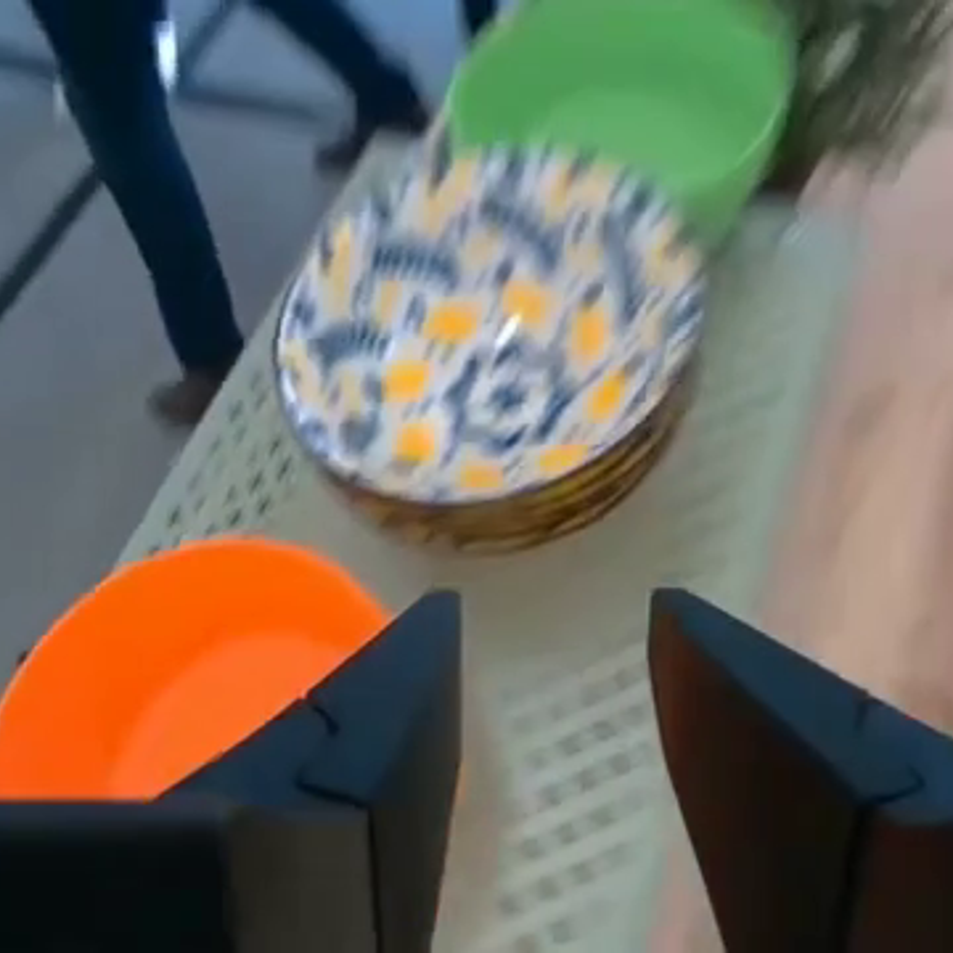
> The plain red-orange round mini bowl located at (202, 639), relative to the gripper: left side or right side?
left
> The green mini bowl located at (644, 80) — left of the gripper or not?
no
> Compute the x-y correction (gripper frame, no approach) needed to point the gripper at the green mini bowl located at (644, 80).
5.2 cm to the right; 9.0 cm up
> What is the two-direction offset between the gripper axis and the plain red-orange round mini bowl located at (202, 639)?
9.5 cm to the left; 7.6 cm down
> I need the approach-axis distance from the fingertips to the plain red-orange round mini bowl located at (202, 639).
12.9 cm
